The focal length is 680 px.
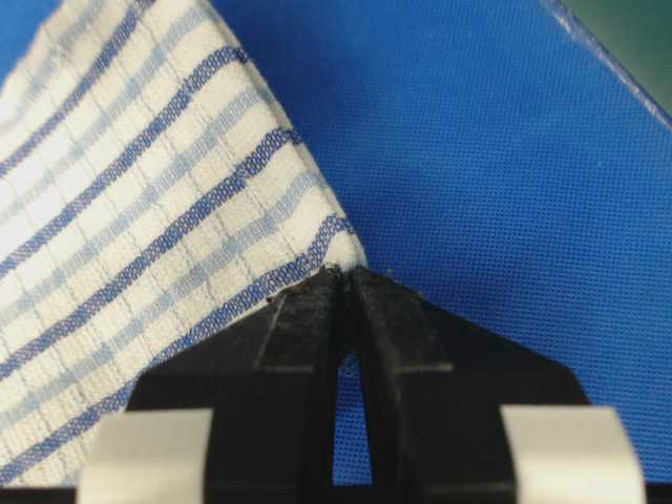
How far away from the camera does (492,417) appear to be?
7.8cm

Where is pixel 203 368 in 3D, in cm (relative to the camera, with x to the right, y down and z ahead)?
(-1.7, 1.4, 8.9)

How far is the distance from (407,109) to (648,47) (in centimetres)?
8.0

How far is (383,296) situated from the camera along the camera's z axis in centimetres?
13.2

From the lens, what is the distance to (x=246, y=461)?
76 millimetres

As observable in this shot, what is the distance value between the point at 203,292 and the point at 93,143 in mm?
66

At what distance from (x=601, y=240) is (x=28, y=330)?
175mm

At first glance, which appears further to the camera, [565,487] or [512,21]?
[512,21]

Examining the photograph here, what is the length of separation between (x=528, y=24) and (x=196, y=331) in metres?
0.142

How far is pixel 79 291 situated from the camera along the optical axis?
0.211m

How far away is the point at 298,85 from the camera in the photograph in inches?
8.75

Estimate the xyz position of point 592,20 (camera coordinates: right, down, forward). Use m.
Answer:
(0.084, -0.078, 0.220)

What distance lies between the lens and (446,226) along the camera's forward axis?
0.204 metres

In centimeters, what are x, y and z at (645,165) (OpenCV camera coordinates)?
(9.3, -2.9, 20.2)

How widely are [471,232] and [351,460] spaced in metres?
0.074

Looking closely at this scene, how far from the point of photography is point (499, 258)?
20.0cm

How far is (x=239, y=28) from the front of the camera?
9.03 inches

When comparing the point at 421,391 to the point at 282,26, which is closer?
the point at 421,391

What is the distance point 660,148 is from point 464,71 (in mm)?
63

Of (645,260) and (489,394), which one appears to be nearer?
(489,394)

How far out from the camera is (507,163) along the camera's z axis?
20.7cm
